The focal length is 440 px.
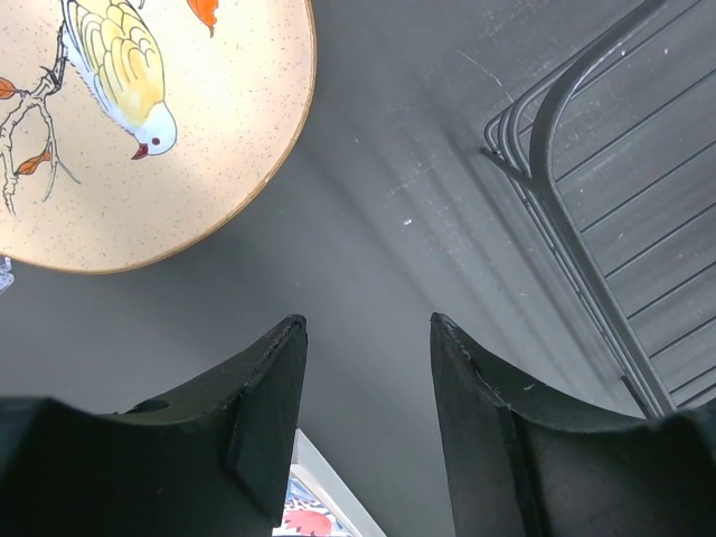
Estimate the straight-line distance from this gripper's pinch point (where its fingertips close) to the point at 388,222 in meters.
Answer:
0.092

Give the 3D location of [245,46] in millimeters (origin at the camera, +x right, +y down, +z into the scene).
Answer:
(-51, -96, 186)

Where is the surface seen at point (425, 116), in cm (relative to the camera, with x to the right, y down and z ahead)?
(3.0, -7.4, 21.2)

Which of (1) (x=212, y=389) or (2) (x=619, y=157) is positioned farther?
(2) (x=619, y=157)

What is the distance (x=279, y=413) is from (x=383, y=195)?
0.141 m

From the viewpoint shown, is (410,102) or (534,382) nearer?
(534,382)

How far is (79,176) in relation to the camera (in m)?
0.200

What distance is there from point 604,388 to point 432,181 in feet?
0.581

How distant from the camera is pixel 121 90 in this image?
0.191m

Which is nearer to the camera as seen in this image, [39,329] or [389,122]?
[389,122]

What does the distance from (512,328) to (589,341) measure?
5.0 centimetres

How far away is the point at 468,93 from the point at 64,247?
20.4 cm

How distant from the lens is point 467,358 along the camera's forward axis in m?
0.102

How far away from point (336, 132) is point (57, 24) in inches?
4.91

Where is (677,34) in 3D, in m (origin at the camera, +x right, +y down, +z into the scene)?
(0.149, -0.112, 0.206)

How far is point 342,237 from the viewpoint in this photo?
231 millimetres

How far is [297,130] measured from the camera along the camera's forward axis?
7.29 inches

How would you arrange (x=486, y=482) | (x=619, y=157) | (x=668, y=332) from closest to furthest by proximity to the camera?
(x=486, y=482)
(x=619, y=157)
(x=668, y=332)

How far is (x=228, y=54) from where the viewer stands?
0.187 m

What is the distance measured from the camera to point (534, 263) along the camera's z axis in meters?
0.243

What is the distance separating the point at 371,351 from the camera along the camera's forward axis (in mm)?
256

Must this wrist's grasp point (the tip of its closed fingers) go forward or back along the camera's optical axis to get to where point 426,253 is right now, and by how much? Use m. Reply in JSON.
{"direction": "forward", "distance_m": 0.087}

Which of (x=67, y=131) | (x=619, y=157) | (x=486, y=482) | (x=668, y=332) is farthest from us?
(x=668, y=332)

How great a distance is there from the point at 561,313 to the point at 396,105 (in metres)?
0.152

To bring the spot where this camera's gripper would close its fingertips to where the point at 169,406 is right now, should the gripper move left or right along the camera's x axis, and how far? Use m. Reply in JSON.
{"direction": "left", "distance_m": 0.034}

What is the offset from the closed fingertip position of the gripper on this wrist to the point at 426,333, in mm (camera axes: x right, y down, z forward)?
(36, 18, 105)

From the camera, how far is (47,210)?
200 millimetres
